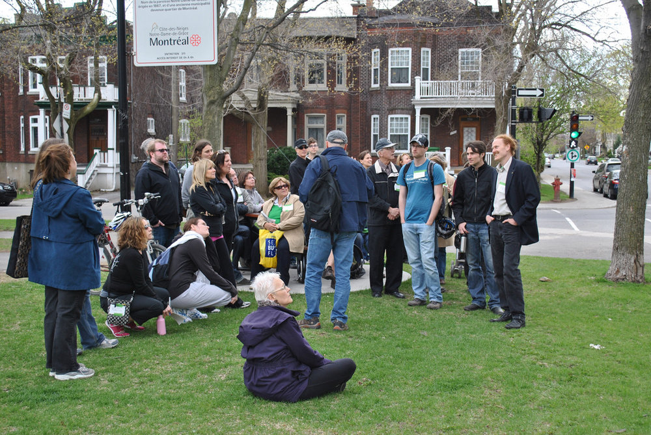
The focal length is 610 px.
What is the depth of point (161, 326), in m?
6.406
